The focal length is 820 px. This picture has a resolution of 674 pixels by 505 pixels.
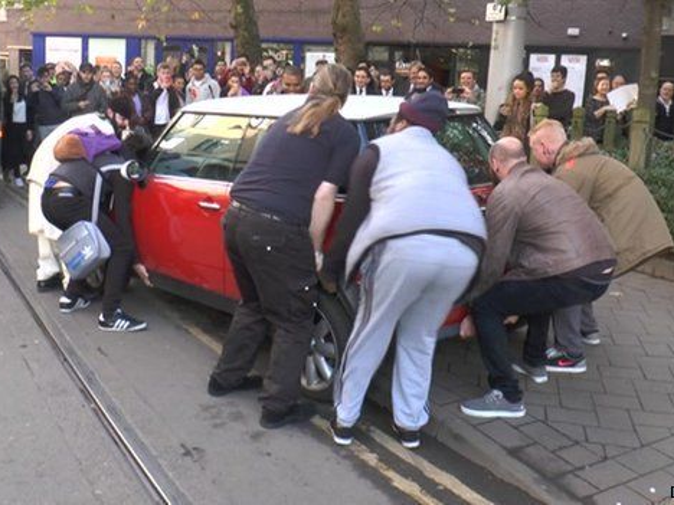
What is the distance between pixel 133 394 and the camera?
15.5 ft

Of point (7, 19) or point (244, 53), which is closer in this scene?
point (244, 53)

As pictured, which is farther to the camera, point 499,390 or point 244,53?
point 244,53

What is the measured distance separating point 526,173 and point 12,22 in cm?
2610

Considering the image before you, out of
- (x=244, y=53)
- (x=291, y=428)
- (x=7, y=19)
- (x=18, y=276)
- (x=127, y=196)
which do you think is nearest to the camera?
(x=291, y=428)

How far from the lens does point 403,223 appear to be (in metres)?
3.65

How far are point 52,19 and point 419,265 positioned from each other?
25295 millimetres

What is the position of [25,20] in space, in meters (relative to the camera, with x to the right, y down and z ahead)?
(-9.35, -6.95, 24.50)

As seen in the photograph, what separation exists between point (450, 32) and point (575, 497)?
766 inches

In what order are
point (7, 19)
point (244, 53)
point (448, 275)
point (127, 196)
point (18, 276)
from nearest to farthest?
point (448, 275) → point (127, 196) → point (18, 276) → point (244, 53) → point (7, 19)

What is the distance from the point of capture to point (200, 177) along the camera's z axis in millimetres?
5417

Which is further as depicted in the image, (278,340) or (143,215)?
(143,215)

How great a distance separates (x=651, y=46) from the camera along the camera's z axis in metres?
10.1

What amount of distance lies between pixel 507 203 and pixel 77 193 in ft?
10.2

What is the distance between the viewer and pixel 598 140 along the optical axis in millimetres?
10024

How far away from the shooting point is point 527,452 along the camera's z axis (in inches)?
159

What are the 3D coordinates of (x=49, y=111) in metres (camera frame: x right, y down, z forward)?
(-4.20, -2.06, 11.95)

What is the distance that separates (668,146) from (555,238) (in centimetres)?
455

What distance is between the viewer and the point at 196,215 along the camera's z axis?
534cm

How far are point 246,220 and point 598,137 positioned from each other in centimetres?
710

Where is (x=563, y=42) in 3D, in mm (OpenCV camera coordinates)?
(5619, -5211, 20503)

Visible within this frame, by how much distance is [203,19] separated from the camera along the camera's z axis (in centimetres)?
2444

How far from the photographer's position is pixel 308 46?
23.9 meters
